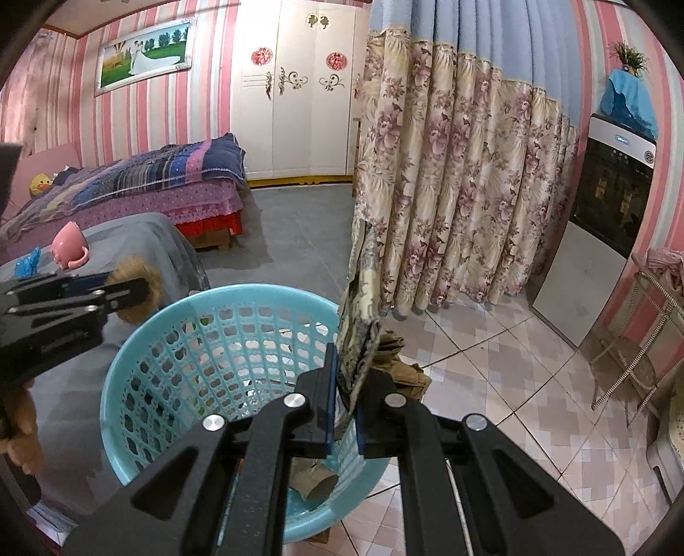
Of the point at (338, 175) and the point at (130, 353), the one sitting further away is the point at (338, 175).
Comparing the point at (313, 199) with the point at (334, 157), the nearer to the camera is the point at (313, 199).
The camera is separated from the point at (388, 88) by 51.0cm.
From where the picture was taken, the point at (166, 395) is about 22.1cm away.
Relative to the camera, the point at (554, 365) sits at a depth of 79.2cm.
